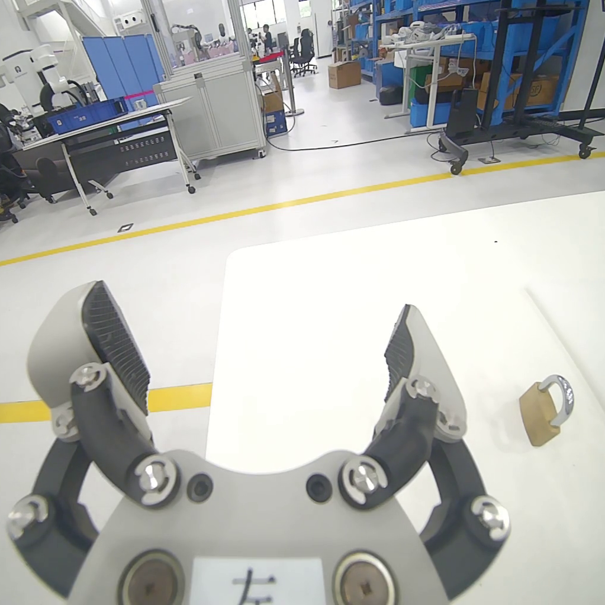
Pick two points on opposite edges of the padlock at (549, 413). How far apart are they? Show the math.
Physical size ~ 4.1 cm
Edge pixels: (535, 383), (559, 433)
Size in pixels = sqrt((559 - 535)**2 + (433 - 383)**2) = 55 px
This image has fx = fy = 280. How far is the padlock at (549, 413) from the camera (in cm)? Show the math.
Distance = focal length * physical size / size in pixels = 280 * 4.1 / 55 = 20.9 cm
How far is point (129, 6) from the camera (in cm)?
595.1
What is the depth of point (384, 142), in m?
2.747
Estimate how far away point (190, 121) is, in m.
2.913
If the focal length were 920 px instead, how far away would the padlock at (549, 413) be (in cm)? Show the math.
Distance = focal length * physical size / size in pixels = 920 * 4.1 / 55 = 68.6 cm
